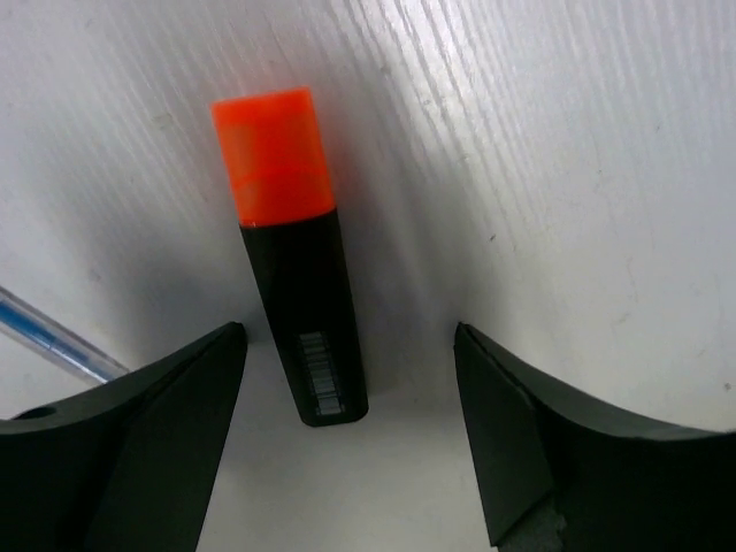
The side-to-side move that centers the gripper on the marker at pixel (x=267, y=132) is 0.7 in to the left.
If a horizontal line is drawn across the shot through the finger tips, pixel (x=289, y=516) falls below it.
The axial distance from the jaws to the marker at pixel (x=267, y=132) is 0.7 in.
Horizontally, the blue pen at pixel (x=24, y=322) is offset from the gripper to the left.
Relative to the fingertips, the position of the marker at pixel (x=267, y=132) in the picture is higher.
